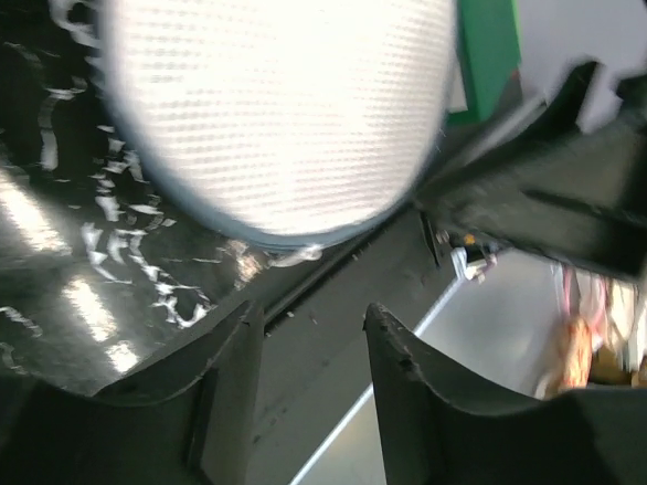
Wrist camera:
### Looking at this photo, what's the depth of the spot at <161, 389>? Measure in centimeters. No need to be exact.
The spot at <161, 389> sits about 7 cm away.

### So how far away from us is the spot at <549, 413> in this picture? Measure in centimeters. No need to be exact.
It's 3 cm away.

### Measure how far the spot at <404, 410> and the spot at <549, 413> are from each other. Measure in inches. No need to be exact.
Somewhere around 2 in.

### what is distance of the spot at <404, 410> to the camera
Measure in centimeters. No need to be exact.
About 8 cm from the camera.

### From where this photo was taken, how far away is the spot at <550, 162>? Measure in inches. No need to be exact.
7 in or so.

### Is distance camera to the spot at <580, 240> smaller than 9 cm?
No

